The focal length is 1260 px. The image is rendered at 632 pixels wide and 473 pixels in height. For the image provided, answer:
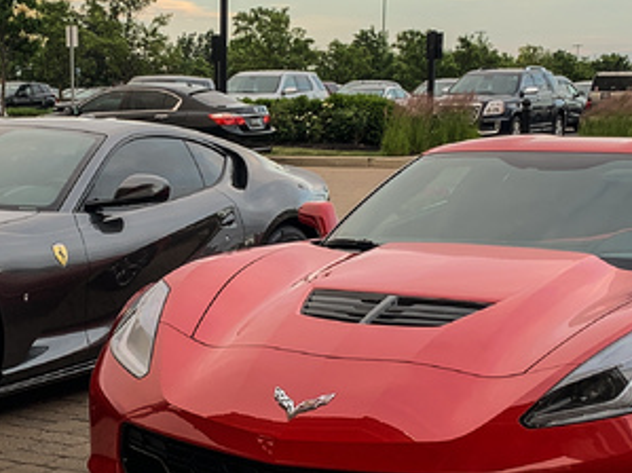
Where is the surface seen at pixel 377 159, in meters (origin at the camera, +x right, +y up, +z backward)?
(1.06, 1.35, -22.42)

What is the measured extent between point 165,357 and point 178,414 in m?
0.30

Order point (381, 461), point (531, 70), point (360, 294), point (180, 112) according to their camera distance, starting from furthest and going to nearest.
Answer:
point (531, 70) > point (180, 112) > point (360, 294) > point (381, 461)

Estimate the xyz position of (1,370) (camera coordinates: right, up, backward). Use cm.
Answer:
(-142, -60, -555)

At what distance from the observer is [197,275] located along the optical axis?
4.41 m

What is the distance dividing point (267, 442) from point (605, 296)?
3.96 ft

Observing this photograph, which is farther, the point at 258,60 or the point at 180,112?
the point at 258,60

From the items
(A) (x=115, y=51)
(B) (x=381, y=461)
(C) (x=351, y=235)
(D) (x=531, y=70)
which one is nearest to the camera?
(B) (x=381, y=461)

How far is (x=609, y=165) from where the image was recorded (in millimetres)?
4961

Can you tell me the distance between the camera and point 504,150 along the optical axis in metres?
5.18

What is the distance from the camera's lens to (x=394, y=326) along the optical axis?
148 inches

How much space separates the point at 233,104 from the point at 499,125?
760 centimetres

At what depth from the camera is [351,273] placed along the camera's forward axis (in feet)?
13.9

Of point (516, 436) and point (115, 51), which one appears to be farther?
point (115, 51)

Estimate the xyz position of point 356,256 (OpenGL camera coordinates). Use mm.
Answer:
(140, -72, -4485)

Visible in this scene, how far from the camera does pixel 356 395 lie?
3.43m

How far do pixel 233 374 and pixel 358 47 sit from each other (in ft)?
218

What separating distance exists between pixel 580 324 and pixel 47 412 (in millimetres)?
3062

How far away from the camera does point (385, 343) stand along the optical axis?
3.65 metres

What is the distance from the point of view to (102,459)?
389 cm

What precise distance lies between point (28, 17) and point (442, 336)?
1658 inches

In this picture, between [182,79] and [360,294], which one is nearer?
[360,294]

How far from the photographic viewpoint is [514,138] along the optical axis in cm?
542
